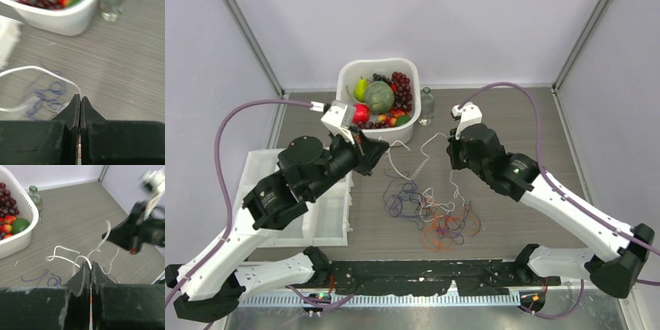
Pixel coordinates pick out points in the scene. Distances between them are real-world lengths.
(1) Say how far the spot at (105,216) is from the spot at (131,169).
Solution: 0.305 meters
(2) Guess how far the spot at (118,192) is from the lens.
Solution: 0.878 meters
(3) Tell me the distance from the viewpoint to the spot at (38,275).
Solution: 0.508 meters
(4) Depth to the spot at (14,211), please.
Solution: 0.541 meters
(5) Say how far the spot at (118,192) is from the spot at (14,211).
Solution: 0.643 meters
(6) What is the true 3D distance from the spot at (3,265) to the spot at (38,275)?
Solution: 0.123 meters
